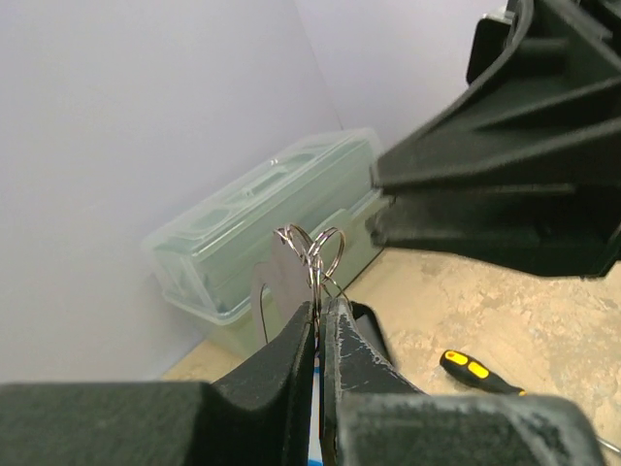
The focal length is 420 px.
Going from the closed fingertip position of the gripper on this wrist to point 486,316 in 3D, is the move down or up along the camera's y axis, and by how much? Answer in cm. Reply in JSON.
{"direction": "down", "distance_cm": 8.5}

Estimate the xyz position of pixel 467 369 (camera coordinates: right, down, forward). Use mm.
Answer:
(173, 150, 442)

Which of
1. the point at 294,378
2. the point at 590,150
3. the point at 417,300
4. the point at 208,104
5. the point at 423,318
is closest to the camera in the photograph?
the point at 294,378

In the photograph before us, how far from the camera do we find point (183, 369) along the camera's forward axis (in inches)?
27.73

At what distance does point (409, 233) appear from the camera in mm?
131

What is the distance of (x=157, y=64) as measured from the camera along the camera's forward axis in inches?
27.34

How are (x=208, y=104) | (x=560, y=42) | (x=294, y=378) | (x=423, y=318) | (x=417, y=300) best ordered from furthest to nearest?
(x=208, y=104) > (x=417, y=300) > (x=423, y=318) > (x=560, y=42) > (x=294, y=378)

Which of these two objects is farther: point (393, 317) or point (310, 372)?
point (393, 317)

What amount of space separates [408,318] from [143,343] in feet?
1.456

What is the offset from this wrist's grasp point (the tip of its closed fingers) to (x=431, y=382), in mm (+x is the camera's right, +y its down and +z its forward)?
(138, 151, 333)

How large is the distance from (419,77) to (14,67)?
61.3 centimetres

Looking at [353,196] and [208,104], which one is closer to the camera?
[353,196]

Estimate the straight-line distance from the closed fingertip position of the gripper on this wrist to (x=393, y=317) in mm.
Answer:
482

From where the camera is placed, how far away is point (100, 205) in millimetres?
662

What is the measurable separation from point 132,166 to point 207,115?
158mm

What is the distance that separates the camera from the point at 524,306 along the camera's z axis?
52.0cm

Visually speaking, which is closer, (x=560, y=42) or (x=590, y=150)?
(x=590, y=150)

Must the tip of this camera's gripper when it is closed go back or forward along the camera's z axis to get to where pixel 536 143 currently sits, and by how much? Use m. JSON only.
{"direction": "back", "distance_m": 0.036}

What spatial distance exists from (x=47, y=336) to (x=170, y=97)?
0.410m

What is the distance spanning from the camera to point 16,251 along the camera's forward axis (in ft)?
1.983

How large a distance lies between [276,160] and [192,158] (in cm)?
14.7

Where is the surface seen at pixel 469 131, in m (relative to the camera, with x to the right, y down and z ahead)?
(0.047, -0.030, 0.119)

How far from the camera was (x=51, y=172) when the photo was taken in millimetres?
621

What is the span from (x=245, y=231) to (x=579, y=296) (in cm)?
44.4

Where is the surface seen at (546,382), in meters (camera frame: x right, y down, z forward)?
(0.251, 0.159, 0.418)

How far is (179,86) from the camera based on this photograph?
0.719m

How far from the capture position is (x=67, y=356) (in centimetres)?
65.2
